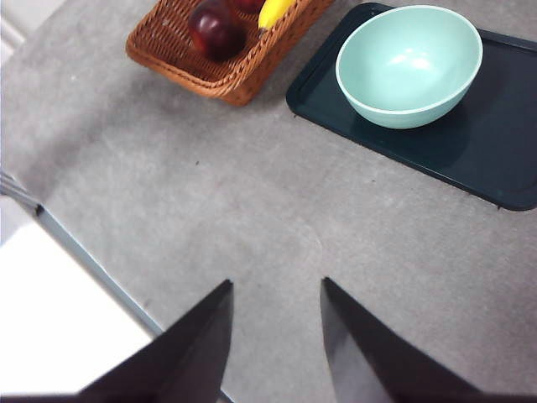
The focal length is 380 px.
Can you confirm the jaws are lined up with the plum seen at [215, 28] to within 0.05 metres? no
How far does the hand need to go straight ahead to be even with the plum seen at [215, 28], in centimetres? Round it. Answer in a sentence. Along the gripper's pointing direction, the plum seen at [215, 28] lies ahead of the fingertips by 38 centimetres.
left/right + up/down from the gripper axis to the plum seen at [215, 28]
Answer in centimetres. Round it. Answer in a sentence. Aligning the claw with the plum seen at [215, 28] in the gripper's own frame takes 7 centimetres left and 10 centimetres up.
